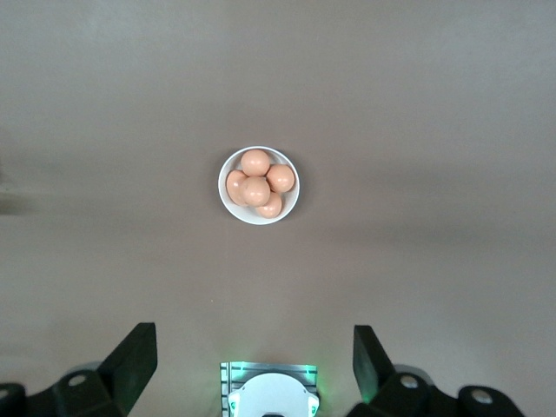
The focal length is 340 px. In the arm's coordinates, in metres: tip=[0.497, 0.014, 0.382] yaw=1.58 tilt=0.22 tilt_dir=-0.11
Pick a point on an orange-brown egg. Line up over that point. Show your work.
Orange-brown egg: at (281, 177)
Spot straight below the gripper: (275, 173)
Error right in the image ≈ 0.008 m
Error up in the image ≈ -0.006 m
Image right, in the arm's axes = (cos(yaw), sin(yaw)) = (cos(1.58), sin(1.58)) = (-0.009, 1.000)
Image up, in the arm's axes = (-sin(yaw), cos(yaw)) = (-1.000, -0.009)
Move = error right · image right + error up · image up = 0.008 · (-0.009, 1.000) + (-0.006) · (-1.000, -0.009) = (0.006, 0.008) m
New position = tip + move = (0.497, 0.014) + (0.006, 0.008) = (0.503, 0.022) m
Length of the move = √(0.006² + 0.008²) = 0.010 m
Lined up before the move (within 0.02 m)? 0.010 < 0.02, so yes
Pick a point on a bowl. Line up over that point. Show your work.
Bowl: at (248, 215)
Spot straight below the gripper: (275, 173)
Error right in the image ≈ -0.045 m
Error up in the image ≈ -0.069 m
Image right, in the arm's axes = (cos(yaw), sin(yaw)) = (cos(1.58), sin(1.58)) = (-0.009, 1.000)
Image up, in the arm's axes = (-sin(yaw), cos(yaw)) = (-1.000, -0.009)
Move = error right · image right + error up · image up = -0.045 · (-0.009, 1.000) + (-0.069) · (-1.000, -0.009) = (0.069, -0.044) m
New position = tip + move = (0.497, 0.014) + (0.069, -0.044) = (0.566, -0.030) m
Length of the move = √(0.069² + (-0.044)²) = 0.082 m
Lined up before the move (within 0.02 m)? 0.082 ≥ 0.02, so no
